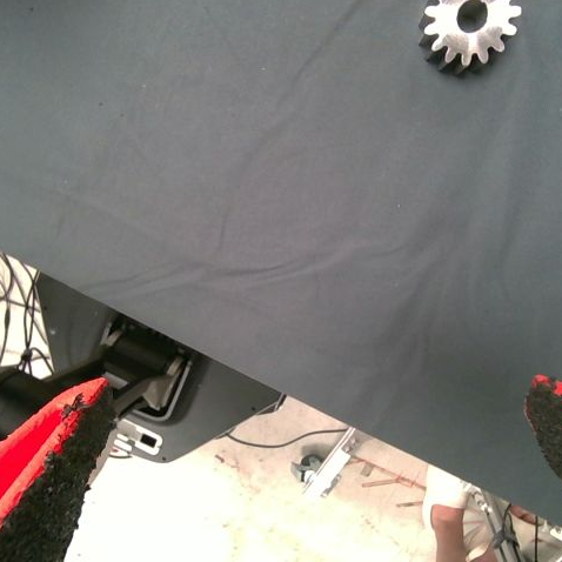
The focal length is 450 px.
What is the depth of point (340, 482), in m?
1.303
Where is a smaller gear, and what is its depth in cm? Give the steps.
Position in the image: (461, 27)
Edge pixels: (423, 35), (512, 35)
Apparent size = 512 - 423 = 89 px
True size: about 4.9 cm
Distance = focal length * true size / apparent size = 450 * 4.9 / 89 = 24.8 cm
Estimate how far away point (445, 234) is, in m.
0.310
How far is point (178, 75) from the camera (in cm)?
30.7
